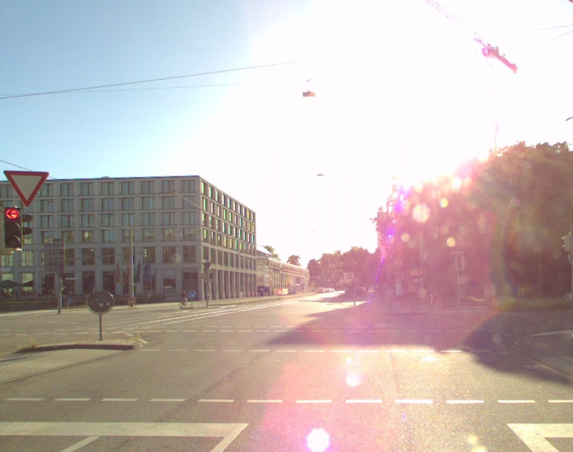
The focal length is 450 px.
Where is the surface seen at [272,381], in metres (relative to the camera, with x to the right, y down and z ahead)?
(-0.22, 2.61, 7.56)

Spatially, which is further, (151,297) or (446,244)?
(151,297)

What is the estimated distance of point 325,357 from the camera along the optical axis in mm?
10084

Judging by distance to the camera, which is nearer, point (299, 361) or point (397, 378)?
point (397, 378)

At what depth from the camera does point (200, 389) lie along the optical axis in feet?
23.6

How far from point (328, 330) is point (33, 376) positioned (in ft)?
32.1

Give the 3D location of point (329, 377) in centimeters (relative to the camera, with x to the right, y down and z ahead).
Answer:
(76, 263, 763)

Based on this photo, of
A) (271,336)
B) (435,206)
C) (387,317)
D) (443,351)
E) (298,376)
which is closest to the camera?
(298,376)

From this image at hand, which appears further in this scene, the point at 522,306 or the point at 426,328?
the point at 522,306

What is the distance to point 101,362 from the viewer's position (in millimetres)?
10189

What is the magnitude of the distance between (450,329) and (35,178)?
1294cm

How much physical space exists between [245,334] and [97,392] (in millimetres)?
8550

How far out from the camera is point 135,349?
12217 mm

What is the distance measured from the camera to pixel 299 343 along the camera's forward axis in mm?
12837

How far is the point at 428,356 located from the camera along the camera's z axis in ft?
32.3

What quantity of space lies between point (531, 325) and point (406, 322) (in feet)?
17.2

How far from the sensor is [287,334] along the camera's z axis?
15.4 m

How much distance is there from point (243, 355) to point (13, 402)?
4726 mm

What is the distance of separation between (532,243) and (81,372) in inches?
1609

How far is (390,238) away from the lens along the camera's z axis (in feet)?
153

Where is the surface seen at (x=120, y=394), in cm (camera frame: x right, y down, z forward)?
(-246, 255, 715)

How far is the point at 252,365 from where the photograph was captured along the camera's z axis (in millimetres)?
9235

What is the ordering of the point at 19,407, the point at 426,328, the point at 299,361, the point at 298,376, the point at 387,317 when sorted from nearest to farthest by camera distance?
the point at 19,407 < the point at 298,376 < the point at 299,361 < the point at 426,328 < the point at 387,317
